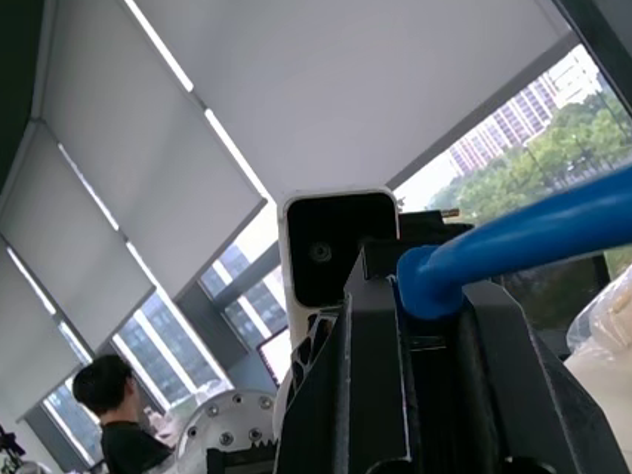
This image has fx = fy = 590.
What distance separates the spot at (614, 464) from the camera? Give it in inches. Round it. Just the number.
2

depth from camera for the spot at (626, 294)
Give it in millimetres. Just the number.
554

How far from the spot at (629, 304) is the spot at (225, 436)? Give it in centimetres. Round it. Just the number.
46

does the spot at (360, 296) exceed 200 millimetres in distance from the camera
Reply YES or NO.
NO

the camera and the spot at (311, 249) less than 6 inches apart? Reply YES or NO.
NO

